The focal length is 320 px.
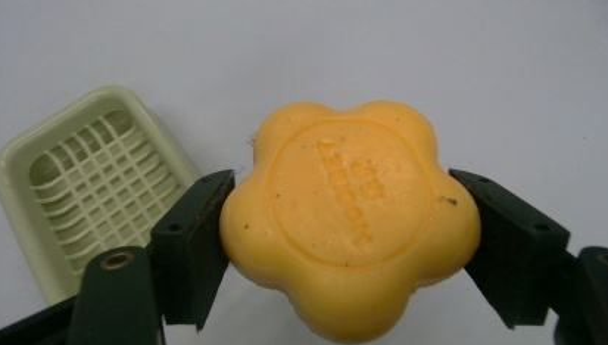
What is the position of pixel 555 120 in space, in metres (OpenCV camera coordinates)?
(0.159, -0.033, 0.199)

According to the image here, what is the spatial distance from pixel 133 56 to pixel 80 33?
0.053 meters

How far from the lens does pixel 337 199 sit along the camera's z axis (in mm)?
66

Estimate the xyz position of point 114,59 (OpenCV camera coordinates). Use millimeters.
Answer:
(-140, -83, 235)

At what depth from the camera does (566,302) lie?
0.208 feet

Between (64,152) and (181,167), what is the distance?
83 millimetres

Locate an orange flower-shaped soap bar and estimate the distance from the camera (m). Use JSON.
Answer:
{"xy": [351, 217], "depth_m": 0.065}

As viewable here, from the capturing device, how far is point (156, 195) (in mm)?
176

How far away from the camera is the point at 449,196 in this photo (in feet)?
0.224

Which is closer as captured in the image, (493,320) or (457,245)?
(457,245)

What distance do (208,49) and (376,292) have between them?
223mm

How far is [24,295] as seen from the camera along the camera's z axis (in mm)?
176

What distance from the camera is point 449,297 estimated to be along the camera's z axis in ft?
0.538

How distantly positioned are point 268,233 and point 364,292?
2.2 centimetres

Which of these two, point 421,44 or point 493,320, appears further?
point 421,44

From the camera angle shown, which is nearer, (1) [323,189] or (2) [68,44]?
(1) [323,189]

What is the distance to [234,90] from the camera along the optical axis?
219 mm

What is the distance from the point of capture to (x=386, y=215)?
0.064 m

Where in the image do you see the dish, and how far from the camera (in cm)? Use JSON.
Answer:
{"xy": [89, 189], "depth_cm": 18.0}
